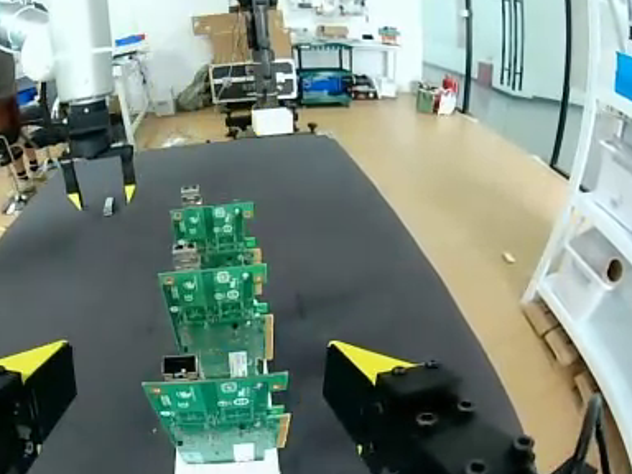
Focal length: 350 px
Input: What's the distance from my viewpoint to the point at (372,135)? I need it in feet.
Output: 9.7
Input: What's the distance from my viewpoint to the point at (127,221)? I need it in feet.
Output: 1.6
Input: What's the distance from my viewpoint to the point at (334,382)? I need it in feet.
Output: 0.3
